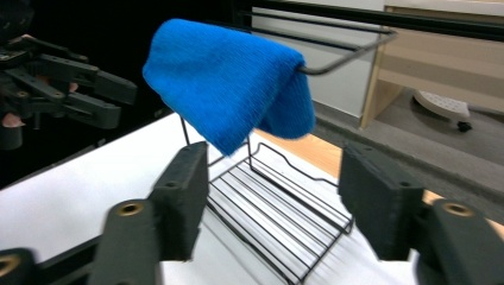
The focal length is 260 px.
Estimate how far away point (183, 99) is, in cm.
19.1
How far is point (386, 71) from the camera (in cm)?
132.8
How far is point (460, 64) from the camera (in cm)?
109.2
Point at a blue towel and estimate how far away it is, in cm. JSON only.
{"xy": [221, 74], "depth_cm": 17.0}
